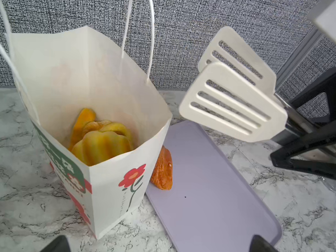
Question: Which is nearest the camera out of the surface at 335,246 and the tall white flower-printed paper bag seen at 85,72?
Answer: That's the tall white flower-printed paper bag seen at 85,72.

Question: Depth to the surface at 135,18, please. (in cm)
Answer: About 53.8 cm from the camera.

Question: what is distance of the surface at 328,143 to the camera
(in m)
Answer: Its depth is about 0.155 m.

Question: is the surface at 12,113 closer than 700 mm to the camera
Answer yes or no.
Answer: yes

